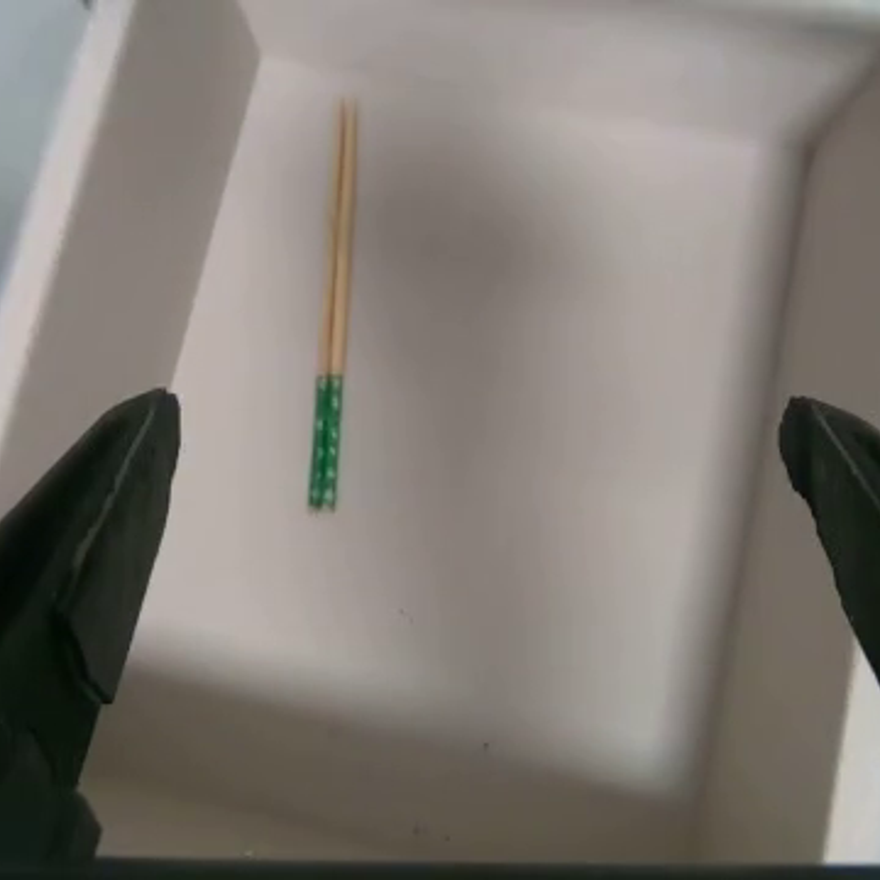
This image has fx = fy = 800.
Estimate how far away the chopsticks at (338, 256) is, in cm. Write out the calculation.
Actual span ≈ 22.3 cm
Endpoints: (321, 510), (349, 100)
Span in the image = √((349 - 321)² + (510 - 100)²) = 411 px
Distance from the camera = focal length × actual span / span in the image = 800 × 22.3 / 411 = 43.4 cm
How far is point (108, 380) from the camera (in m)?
0.361
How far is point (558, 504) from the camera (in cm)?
41.2
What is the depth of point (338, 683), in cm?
41.8
